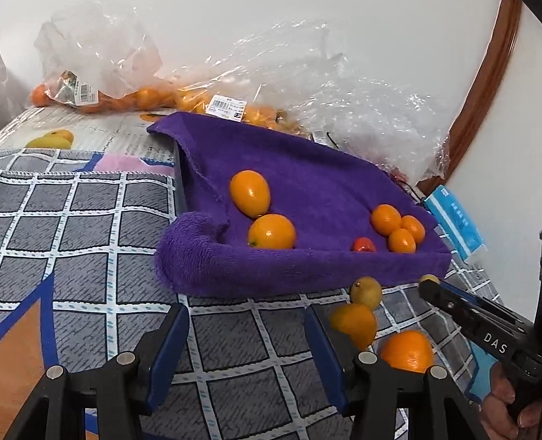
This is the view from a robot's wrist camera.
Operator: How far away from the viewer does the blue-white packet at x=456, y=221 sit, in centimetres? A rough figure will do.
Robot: I'd estimate 39 cm.
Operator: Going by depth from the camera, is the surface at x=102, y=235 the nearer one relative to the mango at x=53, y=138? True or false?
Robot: True.
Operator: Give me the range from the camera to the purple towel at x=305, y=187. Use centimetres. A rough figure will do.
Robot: Roughly 30 cm from the viewpoint.
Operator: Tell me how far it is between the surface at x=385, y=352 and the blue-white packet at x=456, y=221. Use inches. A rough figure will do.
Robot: It comes to 15 in.
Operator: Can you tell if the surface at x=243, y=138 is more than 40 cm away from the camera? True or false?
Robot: False.
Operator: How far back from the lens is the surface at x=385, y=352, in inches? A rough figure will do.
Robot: The camera is 6 in from the surface at x=385, y=352.
